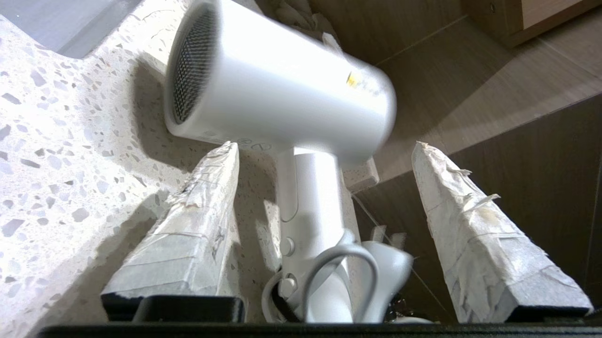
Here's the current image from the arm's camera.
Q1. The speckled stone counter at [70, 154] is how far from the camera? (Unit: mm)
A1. 104 millimeters.

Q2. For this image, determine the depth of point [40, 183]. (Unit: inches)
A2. 3.6 inches.

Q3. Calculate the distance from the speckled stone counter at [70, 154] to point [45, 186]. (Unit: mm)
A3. 15 millimeters.

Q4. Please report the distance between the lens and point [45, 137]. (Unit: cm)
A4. 9.8 centimeters.

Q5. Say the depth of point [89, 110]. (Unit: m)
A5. 0.116 meters.

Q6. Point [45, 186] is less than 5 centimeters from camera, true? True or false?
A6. False.

